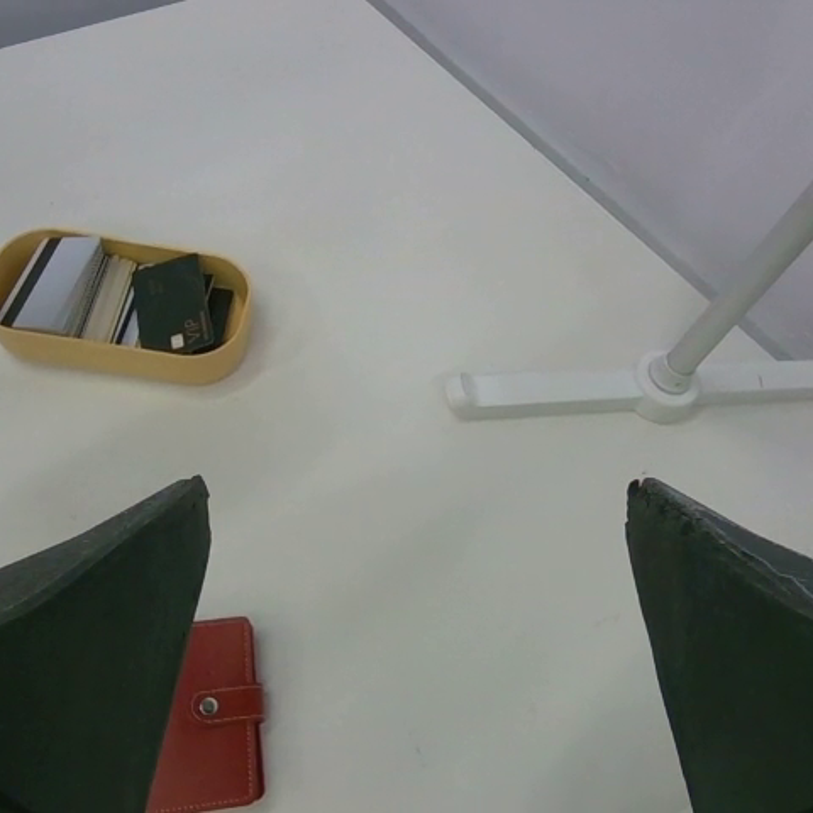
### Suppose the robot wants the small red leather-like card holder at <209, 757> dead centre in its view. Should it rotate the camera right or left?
Left

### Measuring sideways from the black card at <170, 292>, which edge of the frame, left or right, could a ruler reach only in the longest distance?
Right

